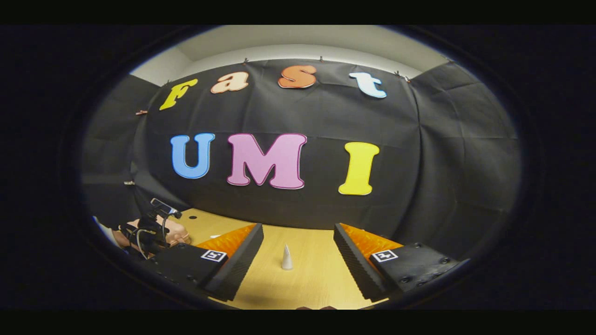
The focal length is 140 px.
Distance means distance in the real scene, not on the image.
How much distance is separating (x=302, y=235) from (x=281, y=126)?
1.884ft

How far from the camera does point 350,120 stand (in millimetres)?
537

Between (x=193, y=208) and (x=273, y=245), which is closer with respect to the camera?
(x=273, y=245)

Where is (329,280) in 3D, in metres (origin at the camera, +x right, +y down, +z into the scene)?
(0.105, 0.390, 0.334)

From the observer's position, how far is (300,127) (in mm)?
556

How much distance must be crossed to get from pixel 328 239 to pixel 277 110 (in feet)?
2.322

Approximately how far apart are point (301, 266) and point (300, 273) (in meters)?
0.046

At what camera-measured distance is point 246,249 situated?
9.0cm

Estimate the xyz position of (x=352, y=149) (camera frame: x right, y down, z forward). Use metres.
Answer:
(0.232, -0.144, 0.560)

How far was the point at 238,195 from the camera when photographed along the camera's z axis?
0.645 metres

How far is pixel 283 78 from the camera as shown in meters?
0.510

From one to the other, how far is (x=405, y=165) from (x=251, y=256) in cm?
76.2

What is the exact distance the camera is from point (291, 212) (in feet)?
2.146

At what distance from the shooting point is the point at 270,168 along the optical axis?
1.966ft

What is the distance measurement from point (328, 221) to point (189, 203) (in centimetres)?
86.8

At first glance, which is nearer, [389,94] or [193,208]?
[389,94]

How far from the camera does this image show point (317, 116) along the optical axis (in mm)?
543

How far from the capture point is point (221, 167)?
0.609m

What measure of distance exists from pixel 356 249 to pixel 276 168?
0.541 m

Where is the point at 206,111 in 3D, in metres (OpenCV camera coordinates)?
(-0.500, -0.415, 0.541)
